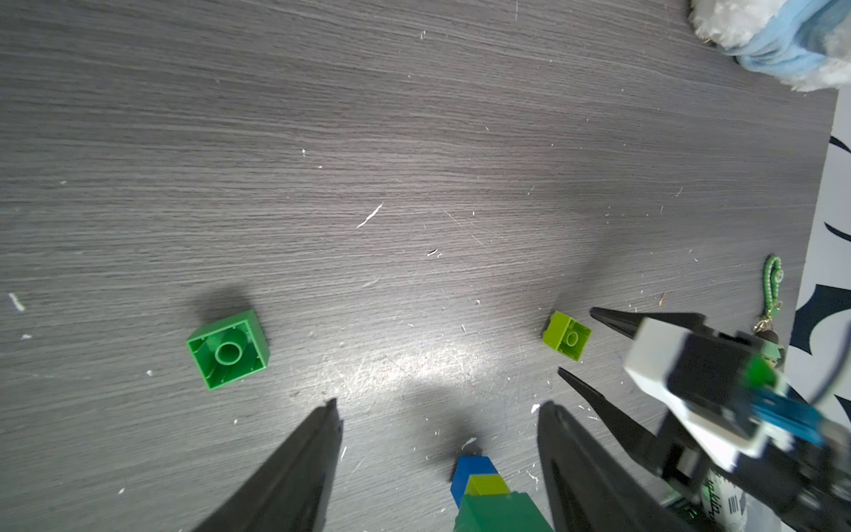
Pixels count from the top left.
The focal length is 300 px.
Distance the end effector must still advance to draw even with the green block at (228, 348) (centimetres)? I'd say 7.4 cm.
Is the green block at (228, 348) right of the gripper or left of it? Looks like left.
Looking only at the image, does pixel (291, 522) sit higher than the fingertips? No.
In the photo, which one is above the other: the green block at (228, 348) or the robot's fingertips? The green block at (228, 348) appears above the robot's fingertips in the photo.
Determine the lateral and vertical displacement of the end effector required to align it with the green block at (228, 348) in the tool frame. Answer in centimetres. You'd move 12.3 cm to the left and 3.9 cm down.
